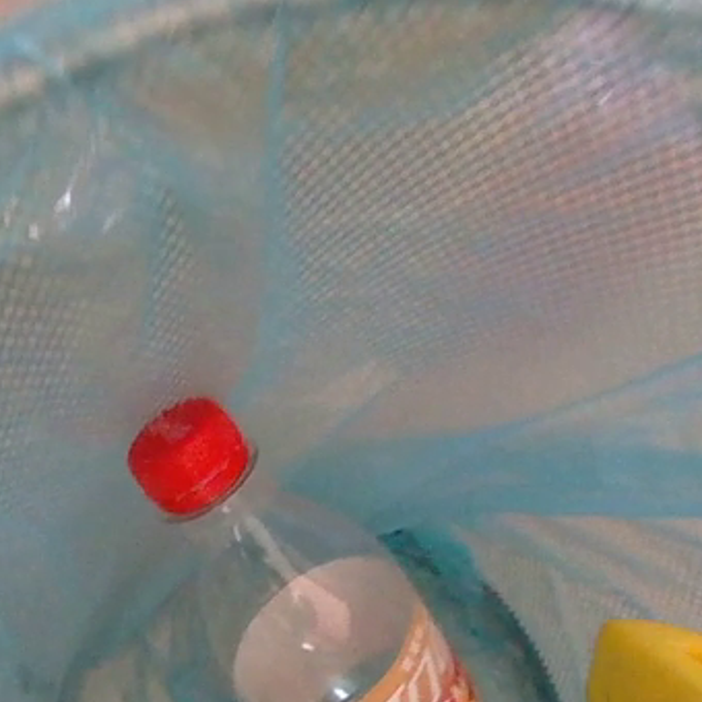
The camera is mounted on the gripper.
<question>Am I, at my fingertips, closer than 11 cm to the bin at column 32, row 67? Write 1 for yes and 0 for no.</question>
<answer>1</answer>
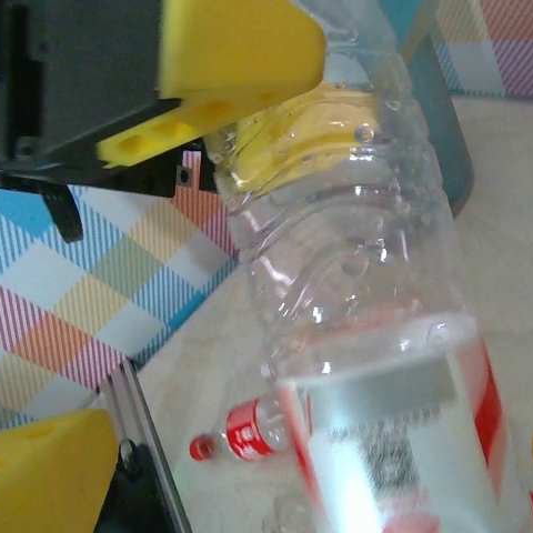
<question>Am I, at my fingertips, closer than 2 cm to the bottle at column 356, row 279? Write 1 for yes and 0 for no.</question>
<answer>0</answer>
